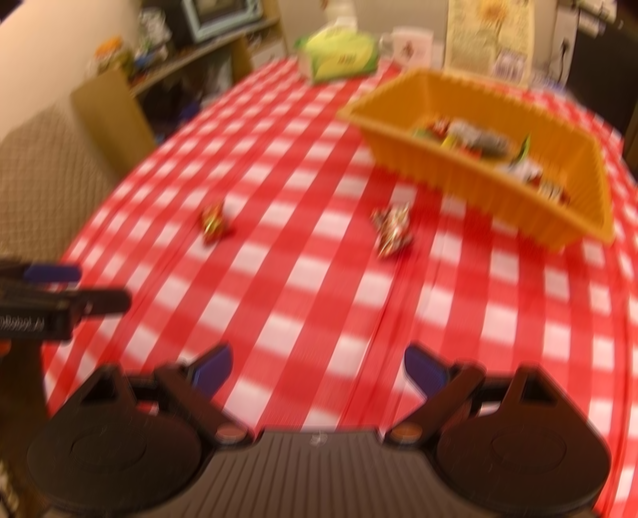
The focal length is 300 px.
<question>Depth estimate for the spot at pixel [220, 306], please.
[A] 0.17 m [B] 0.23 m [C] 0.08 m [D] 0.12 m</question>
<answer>B</answer>
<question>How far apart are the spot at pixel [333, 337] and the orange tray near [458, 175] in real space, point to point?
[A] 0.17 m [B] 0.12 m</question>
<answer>A</answer>
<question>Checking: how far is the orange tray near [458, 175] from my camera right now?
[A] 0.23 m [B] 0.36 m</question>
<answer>A</answer>
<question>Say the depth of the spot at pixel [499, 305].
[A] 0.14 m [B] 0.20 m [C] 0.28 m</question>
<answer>B</answer>
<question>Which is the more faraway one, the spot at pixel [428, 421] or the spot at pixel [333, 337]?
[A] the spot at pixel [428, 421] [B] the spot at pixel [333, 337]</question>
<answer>B</answer>
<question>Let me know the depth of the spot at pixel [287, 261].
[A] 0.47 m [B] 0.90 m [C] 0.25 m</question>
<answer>C</answer>
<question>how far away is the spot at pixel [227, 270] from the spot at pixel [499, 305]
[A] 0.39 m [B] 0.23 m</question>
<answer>B</answer>
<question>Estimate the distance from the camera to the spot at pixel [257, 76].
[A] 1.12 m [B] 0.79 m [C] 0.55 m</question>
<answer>C</answer>
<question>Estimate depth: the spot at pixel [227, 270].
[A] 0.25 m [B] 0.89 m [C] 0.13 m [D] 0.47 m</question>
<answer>A</answer>
